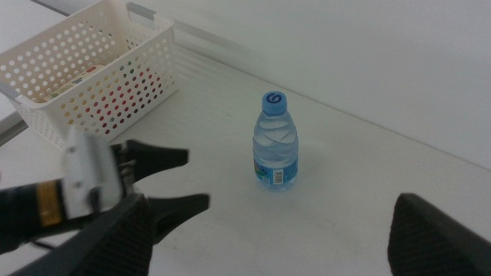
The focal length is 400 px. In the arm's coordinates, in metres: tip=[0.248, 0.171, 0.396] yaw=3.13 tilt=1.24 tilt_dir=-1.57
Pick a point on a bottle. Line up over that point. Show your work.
Bottle: pixel (275, 138)
Spot straight below the gripper: below the picture
Gap right in the picture ~ 0.016 m
Gap up in the picture ~ 0.315 m
Picture right, in the arm's axes = (cos(yaw), sin(yaw)) = (cos(3.13), sin(3.13)) = (-1.000, 0.012)
Picture up, in the arm's axes = (-sin(yaw), cos(yaw)) = (-0.012, -1.000)
Move = gap right * picture right + gap up * picture up = 0.016 * (-1.000, 0.012) + 0.315 * (-0.012, -1.000) = (-0.020, -0.315) m
New position = tip + move = (0.248, 0.171) + (-0.020, -0.315) = (0.228, -0.144) m
Distance to move = sqrt((-0.020)**2 + (-0.315)**2) = 0.316 m
Lined up before moving (within 0.02 m)? 0.316 >= 0.02, so no
